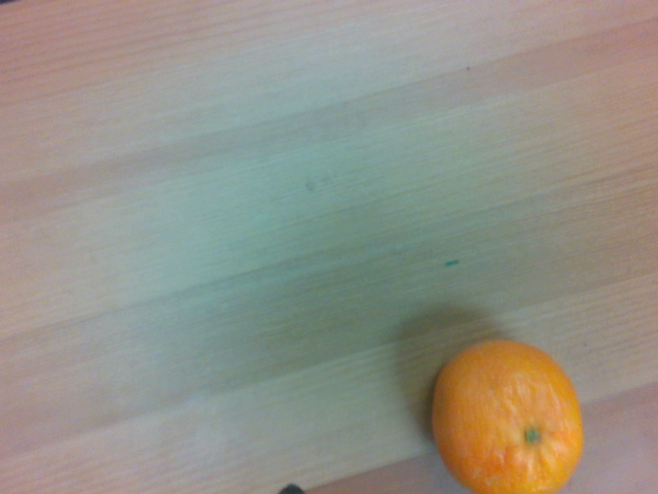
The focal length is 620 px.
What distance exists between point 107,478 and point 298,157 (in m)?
0.152

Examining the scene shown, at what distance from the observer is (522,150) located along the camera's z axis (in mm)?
278

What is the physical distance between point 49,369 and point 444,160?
0.611ft

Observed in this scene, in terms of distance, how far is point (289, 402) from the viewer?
0.259m

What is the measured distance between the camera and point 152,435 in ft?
0.833

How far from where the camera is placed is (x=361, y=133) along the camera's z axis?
0.894 feet

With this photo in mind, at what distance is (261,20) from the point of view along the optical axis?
27.1 centimetres

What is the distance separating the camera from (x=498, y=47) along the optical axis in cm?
28.1

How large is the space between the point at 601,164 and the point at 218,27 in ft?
0.587

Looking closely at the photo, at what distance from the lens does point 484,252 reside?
0.892ft

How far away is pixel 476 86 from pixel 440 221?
0.063 meters

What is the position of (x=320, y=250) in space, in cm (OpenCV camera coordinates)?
(-0.4, 0.1, 26.6)

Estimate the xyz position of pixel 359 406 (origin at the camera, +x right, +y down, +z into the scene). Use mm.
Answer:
(13, 66, 261)

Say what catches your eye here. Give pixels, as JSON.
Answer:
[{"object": "tangerine", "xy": [506, 417]}]

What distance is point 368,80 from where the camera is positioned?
0.274 metres
